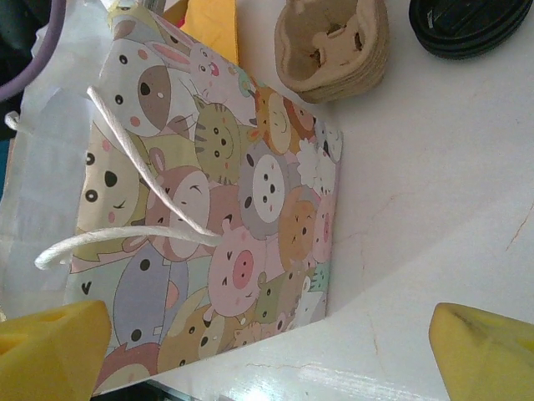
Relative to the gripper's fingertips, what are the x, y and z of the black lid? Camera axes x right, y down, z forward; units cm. (16.4, -18.6, 19.5)
